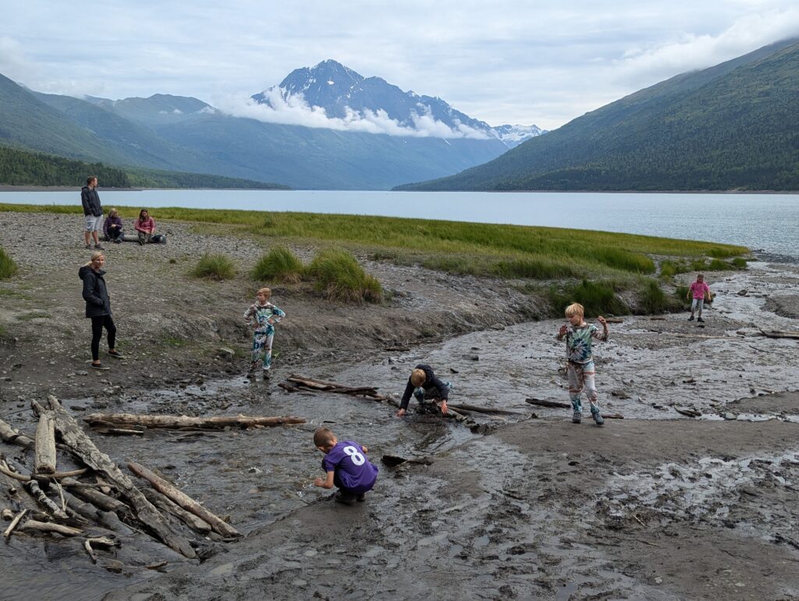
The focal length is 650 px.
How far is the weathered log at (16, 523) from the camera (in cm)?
641.0
